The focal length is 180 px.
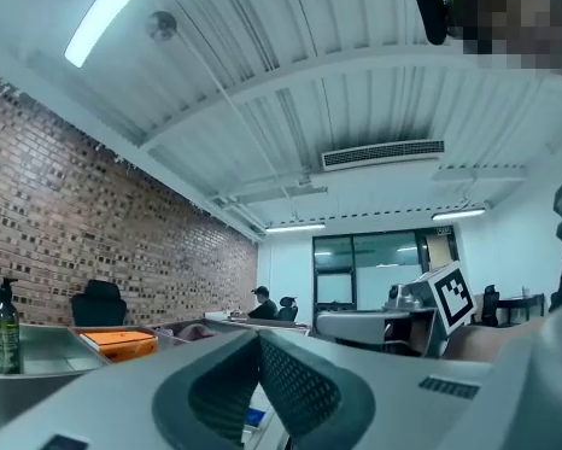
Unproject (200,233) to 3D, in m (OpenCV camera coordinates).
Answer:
(-1.801, 0.178, 3.844)

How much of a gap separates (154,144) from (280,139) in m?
2.077

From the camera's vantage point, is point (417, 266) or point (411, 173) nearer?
point (411, 173)

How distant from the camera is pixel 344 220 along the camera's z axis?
18.726 feet

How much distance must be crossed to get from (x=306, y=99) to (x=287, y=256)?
4863 mm

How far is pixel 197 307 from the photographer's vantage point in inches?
135.50

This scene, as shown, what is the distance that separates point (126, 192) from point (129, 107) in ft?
4.330

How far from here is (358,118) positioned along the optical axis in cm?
247.9

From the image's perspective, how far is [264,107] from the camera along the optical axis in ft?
7.730

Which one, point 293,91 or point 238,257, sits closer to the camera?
point 293,91

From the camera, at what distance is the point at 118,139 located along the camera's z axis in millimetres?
2080

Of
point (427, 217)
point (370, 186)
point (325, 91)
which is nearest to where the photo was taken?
point (325, 91)

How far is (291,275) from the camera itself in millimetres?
5972

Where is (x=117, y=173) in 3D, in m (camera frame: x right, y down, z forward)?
(-2.423, -0.826, 2.087)

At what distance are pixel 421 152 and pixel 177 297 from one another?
4963mm

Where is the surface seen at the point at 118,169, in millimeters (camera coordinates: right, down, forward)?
(-2428, -890, 2110)

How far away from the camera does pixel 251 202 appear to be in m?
4.418

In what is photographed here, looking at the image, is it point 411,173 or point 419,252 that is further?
point 419,252

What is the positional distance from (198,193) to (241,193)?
3.237 ft

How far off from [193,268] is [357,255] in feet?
16.494

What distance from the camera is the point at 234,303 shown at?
16.073 feet

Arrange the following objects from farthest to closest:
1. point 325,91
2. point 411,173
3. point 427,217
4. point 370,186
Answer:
point 427,217
point 370,186
point 411,173
point 325,91

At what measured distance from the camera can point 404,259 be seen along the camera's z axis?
5.499 meters
